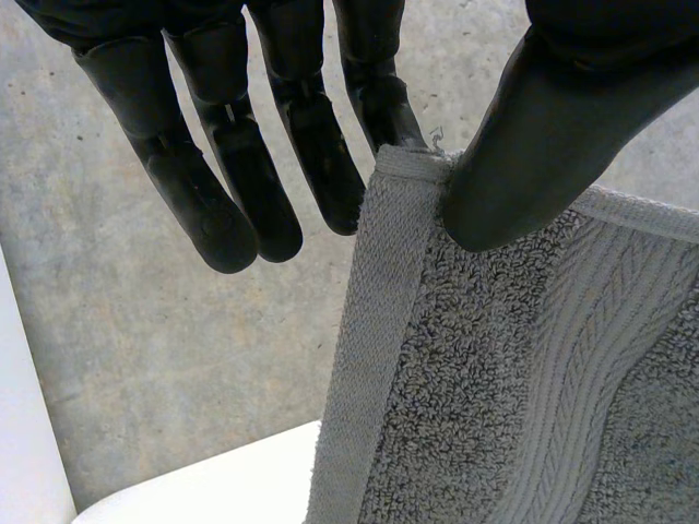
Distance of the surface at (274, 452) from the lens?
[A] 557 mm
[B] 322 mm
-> [A]
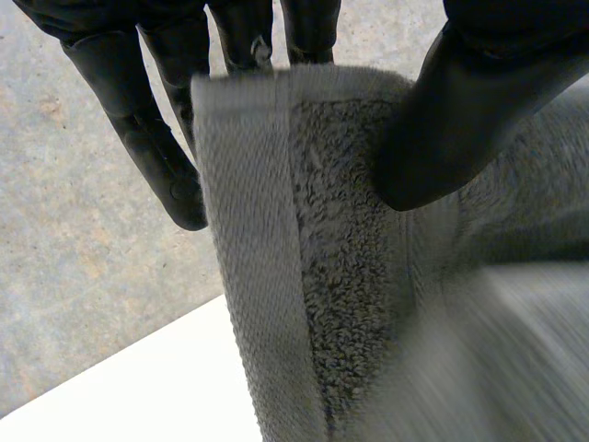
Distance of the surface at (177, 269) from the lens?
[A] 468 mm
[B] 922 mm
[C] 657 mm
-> [C]
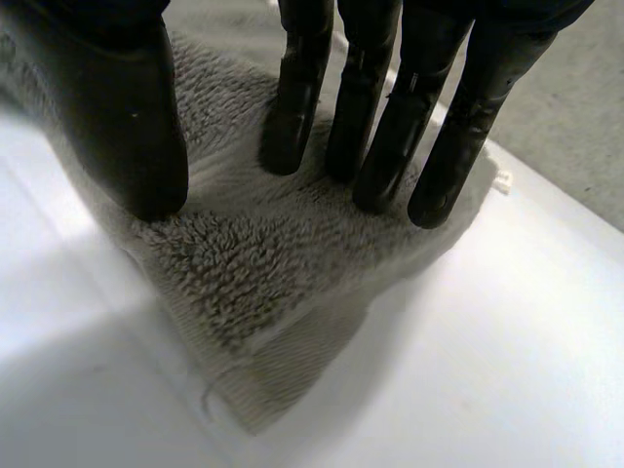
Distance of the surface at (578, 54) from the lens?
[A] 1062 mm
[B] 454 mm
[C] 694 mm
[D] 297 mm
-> [B]
